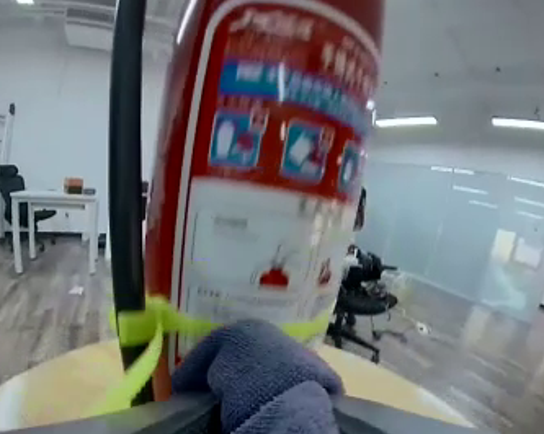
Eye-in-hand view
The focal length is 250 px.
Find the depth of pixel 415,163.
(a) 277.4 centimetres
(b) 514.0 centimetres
(b)
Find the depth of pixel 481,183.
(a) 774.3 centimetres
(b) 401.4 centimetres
(b)
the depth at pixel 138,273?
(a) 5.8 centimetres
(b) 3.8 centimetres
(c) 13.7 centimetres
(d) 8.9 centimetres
(d)
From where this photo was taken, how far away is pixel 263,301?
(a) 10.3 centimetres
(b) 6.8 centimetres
(a)
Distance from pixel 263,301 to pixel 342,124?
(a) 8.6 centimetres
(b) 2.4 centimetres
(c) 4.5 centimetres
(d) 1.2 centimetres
(a)
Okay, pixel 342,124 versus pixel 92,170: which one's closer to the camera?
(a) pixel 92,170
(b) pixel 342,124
(b)
